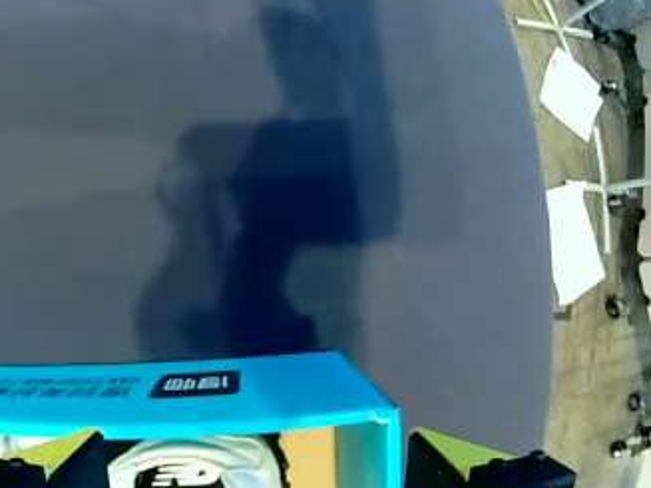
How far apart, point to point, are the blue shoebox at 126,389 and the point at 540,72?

62.6 in

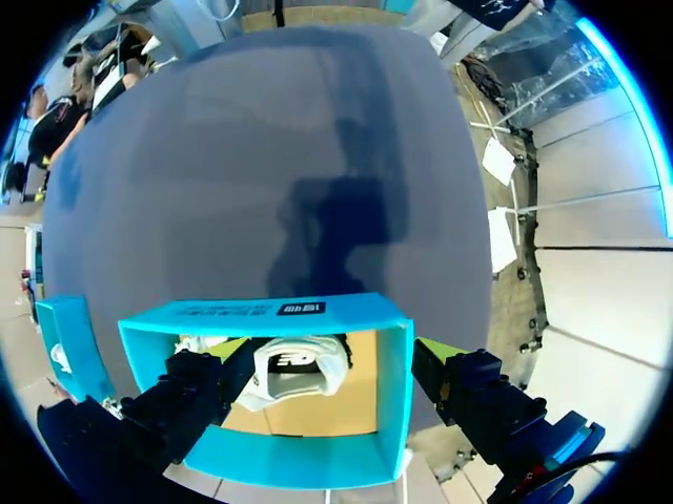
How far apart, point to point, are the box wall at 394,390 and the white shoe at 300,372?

5.2 in

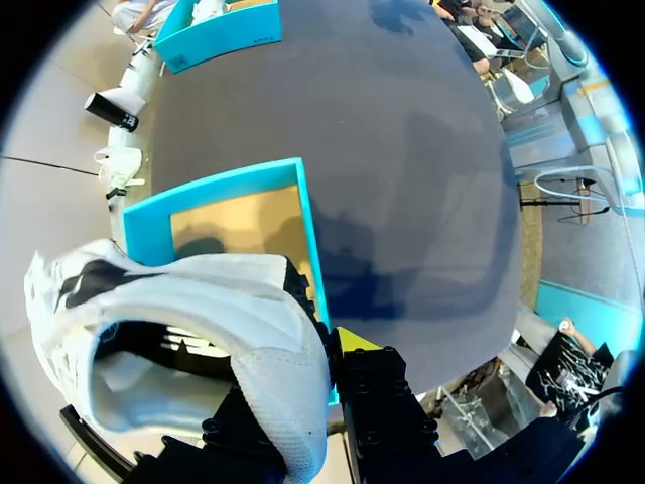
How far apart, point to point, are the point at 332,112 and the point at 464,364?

29.9 in

